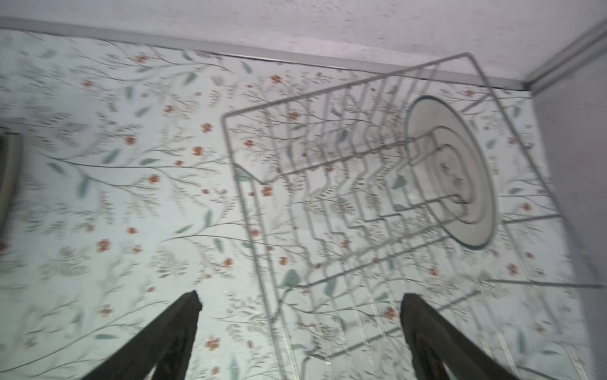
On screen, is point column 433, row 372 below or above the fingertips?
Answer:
In the shot, point column 433, row 372 is below the fingertips.
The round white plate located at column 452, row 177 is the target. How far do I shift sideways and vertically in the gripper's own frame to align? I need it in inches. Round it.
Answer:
Shift 8 inches right and 1 inch down.
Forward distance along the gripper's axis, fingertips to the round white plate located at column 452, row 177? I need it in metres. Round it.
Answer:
Something like 0.18 metres.
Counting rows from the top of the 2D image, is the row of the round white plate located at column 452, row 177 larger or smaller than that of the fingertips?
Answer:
The row number is smaller for the round white plate located at column 452, row 177.
